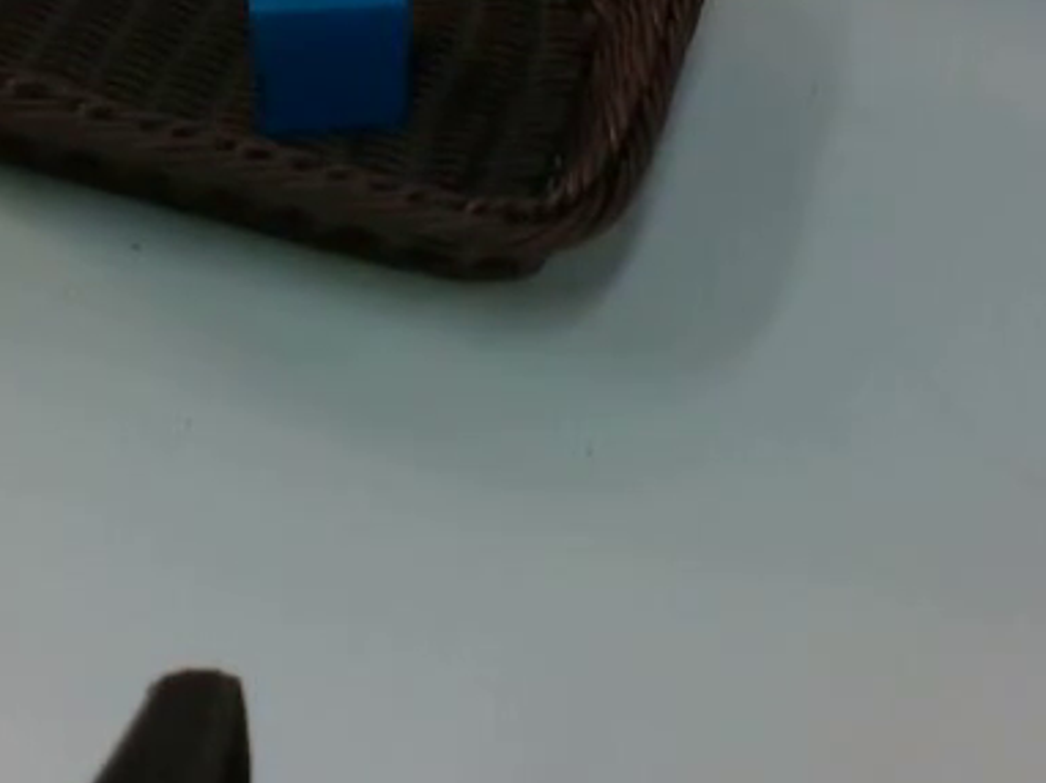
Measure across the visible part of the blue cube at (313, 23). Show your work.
True size ≈ 4.9 cm
Endpoints: (249, 28), (408, 17)
Size in the image = √((408 - 249)² + (28 - 17)²) = 159 px
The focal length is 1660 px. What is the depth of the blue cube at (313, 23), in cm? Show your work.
Distance = focal length · true size / size in the image = 1660 · 4.9 / 159 = 51.2 cm
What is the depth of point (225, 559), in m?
0.450
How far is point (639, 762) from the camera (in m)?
0.410
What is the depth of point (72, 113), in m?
0.494
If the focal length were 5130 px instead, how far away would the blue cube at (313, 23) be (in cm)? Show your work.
Distance = focal length · true size / size in the image = 5130 · 4.9 / 159 = 158.1 cm
